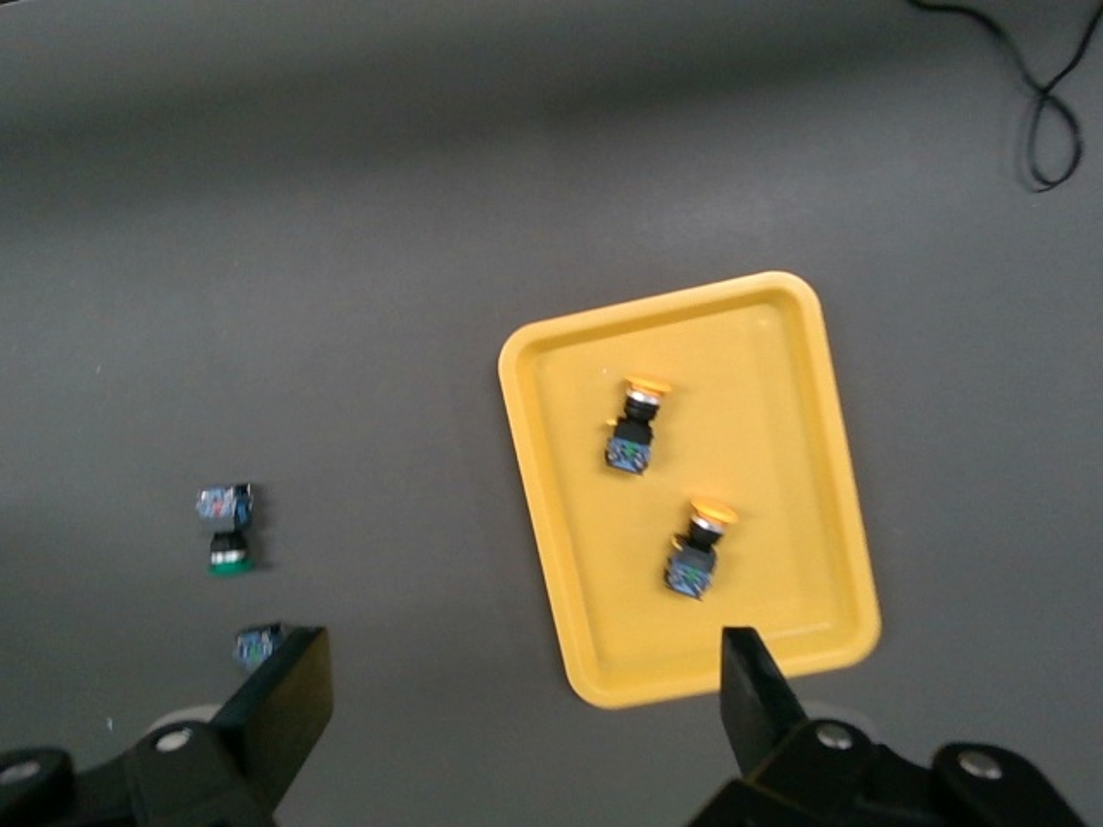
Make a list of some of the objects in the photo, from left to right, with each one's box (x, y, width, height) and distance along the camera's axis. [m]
1. small toy figure: [196, 484, 57, 91]; 0.581 m
2. yellow tray: [500, 272, 381, 436]; 0.572 m
3. small toy figure: [605, 377, 65, 99]; 0.545 m
4. small toy figure: [665, 500, 73, 100]; 0.551 m

